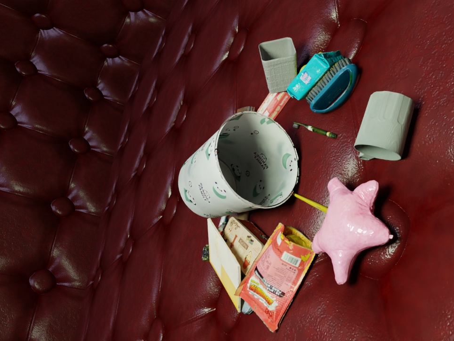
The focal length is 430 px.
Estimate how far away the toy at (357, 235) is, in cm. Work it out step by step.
Edges: (338, 178), (338, 284)
Actual size: about 19.0 cm
Size in the image = 284 - 178 = 106 px
Distance = focal length * actual size / size in the image = 430 * 19.0 / 106 = 77.1 cm
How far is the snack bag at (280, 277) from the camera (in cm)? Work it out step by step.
Edges: (299, 231), (256, 314)
Actual size: about 20.2 cm
Size in the image = sqrt((299 - 256)^2 + (314 - 231)^2) = 93 px
Distance = focal length * actual size / size in the image = 430 * 20.2 / 93 = 93.4 cm
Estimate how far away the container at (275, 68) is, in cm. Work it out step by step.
Edges: (274, 40), (285, 91)
Actual size: about 14.0 cm
Size in the image = sqrt((285 - 274)^2 + (91 - 40)^2) = 52 px
Distance = focal length * actual size / size in the image = 430 * 14.0 / 52 = 115.8 cm
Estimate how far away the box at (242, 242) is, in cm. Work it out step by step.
Edges: (265, 234), (242, 273)
Actual size: about 11.0 cm
Size in the image = sqrt((265 - 242)^2 + (273 - 234)^2) = 45 px
Distance = focal length * actual size / size in the image = 430 * 11.0 / 45 = 105.1 cm
